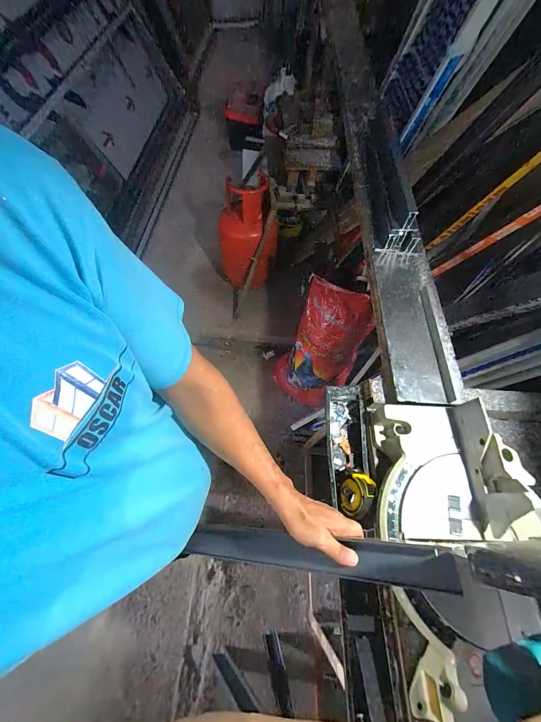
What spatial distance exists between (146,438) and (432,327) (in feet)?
2.091

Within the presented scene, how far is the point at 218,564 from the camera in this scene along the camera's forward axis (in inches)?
47.75

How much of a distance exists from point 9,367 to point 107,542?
0.189 metres

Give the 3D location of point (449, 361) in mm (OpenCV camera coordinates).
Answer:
(383, 0, 641)

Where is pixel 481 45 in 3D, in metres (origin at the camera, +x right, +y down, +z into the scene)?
(0.615, -0.921, 0.846)

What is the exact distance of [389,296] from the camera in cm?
71.4

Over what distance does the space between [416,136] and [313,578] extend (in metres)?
1.805

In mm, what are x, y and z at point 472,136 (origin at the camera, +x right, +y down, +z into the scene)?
(518, -578, 753)

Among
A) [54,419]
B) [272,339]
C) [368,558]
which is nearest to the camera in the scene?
[54,419]

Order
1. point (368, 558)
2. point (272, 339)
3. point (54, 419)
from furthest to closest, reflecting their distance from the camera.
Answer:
point (272, 339), point (368, 558), point (54, 419)

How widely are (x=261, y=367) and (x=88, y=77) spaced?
4.120ft

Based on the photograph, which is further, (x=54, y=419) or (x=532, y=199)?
(x=532, y=199)

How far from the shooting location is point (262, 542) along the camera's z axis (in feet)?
1.620

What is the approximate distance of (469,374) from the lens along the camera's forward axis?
2.652ft

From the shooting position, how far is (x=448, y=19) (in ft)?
2.840

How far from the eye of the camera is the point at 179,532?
38.7cm

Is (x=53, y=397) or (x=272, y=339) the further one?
(x=272, y=339)

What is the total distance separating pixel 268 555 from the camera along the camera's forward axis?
48.5 cm

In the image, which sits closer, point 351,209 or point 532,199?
point 532,199

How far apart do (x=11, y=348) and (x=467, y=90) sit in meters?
1.474

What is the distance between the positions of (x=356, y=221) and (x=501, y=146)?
26.79 inches

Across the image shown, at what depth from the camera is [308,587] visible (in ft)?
3.871

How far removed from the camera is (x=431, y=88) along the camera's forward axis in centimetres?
100.3
